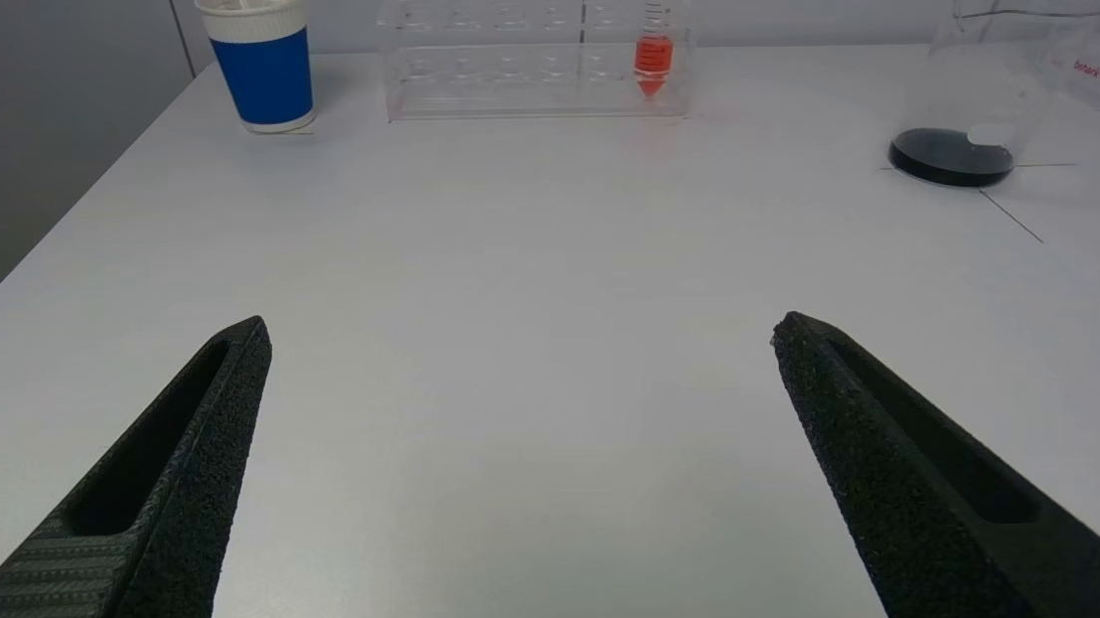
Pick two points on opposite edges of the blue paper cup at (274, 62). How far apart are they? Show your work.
True size ≈ 6.5 cm
Endpoints: (220, 68), (309, 59)
Size in pixels = √((309 - 220)² + (68 - 59)²) = 89 px
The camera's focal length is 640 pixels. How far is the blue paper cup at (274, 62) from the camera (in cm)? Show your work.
Distance = focal length × true size / size in pixels = 640 × 6.5 / 89 = 46.7 cm
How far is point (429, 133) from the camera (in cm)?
50.0
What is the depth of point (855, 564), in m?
0.230
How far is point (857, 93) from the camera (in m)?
0.540
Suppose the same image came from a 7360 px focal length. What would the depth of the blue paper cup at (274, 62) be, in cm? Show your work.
Distance = focal length × true size / size in pixels = 7360 × 6.5 / 89 = 537.5 cm
